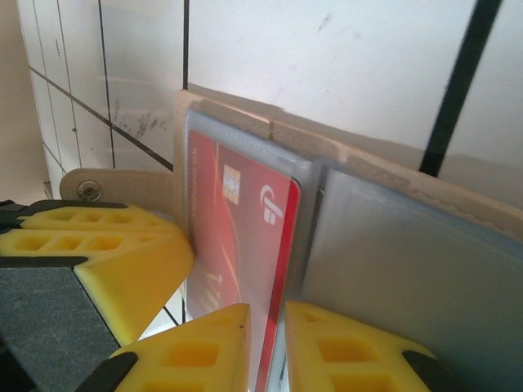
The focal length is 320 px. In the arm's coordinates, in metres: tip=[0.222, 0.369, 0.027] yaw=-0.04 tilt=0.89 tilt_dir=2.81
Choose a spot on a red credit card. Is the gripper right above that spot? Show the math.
Red credit card: at (242, 202)
Spot straight below the gripper: (278, 313)
Gap right in the image ~ -0.016 m
Gap up in the image ~ 0.030 m
Image right, in the arm's axes = (cos(yaw), sin(yaw)) = (cos(-0.04), sin(-0.04)) = (0.999, -0.040)
Image up, in the arm's axes = (-sin(yaw), cos(yaw)) = (0.040, 0.999)
Move = gap right * image right + gap up * image up = -0.016 * (0.999, -0.040) + 0.030 * (0.040, 0.999) = (-0.015, 0.031) m
New position = tip + move = (0.222, 0.369) + (-0.015, 0.031) = (0.207, 0.400) m
Length of the move = sqrt((-0.015)**2 + 0.031**2) = 0.034 m
Lined up (within 0.02 m)? 0.034 >= 0.02, so no
